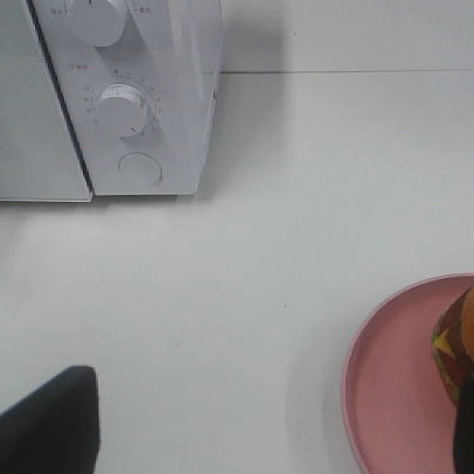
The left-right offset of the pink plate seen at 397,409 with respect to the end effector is 3.1 in to the right.
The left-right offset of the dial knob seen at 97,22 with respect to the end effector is 4.6 in to the left.
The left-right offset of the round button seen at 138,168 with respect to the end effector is 4.6 in to the left.
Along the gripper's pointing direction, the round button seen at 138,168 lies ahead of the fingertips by 15.6 in.
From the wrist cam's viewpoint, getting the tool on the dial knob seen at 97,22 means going up.
